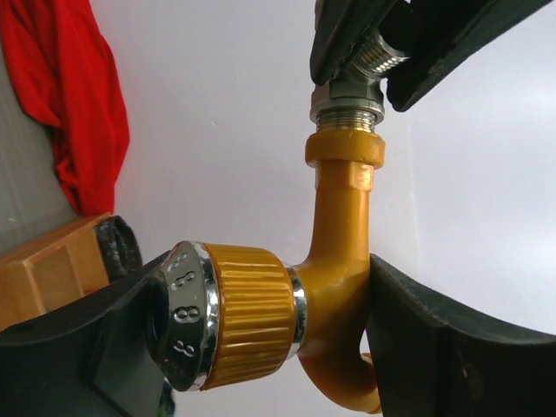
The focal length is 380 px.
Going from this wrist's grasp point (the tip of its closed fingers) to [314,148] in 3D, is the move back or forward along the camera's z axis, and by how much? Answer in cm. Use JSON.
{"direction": "back", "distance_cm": 2.8}

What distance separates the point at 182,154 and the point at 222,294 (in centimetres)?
56.4

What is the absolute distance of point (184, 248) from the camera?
0.350 ft

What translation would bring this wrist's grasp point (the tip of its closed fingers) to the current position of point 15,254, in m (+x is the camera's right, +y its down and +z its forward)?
(-0.238, 0.023, 0.192)

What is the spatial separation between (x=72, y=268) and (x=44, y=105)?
0.229 m

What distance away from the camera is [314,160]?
0.122 metres

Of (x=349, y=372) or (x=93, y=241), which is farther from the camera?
(x=93, y=241)

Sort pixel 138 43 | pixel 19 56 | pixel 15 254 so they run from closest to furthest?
pixel 15 254
pixel 19 56
pixel 138 43

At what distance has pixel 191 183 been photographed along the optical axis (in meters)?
0.642

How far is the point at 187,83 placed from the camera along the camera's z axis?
0.608 metres

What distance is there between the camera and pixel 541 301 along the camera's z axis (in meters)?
0.831

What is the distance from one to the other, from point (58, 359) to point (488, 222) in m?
0.840

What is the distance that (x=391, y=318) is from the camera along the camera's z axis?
0.109 metres

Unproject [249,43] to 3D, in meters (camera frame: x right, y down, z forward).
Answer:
(-0.046, -0.269, 0.615)

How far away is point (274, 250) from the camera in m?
0.694

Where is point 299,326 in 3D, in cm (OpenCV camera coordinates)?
(0.6, 3.4, 10.7)

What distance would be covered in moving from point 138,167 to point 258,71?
0.254 m

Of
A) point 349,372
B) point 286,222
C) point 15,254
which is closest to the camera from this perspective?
point 349,372

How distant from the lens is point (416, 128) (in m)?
0.689

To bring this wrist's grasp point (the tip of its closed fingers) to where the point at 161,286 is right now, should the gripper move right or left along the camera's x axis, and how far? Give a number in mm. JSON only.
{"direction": "left", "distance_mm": 29}

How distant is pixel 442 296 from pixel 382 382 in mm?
41

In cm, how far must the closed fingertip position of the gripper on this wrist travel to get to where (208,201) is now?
51.8

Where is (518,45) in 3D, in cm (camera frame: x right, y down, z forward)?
(44.3, -30.1, 69.2)

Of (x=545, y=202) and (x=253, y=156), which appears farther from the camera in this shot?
(x=545, y=202)

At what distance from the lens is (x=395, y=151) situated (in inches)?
27.28

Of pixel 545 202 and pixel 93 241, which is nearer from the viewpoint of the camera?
pixel 93 241

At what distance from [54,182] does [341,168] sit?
0.502 metres
